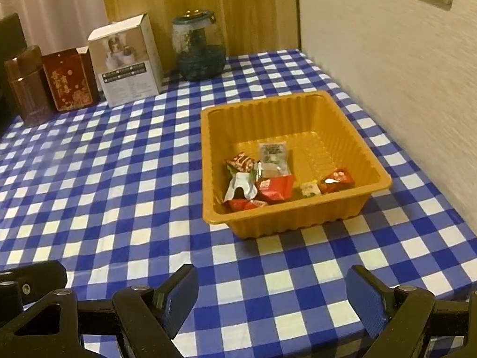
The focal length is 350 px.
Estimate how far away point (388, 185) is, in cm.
37.4
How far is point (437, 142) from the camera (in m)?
0.44
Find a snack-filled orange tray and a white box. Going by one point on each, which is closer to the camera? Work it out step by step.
Snack-filled orange tray: pixel (321, 140), depth ≈ 57.0 cm
White box: pixel (123, 51), depth ≈ 69.9 cm
Comparison: 57.0 < 69.9
Answer: snack-filled orange tray
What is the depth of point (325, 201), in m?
0.37
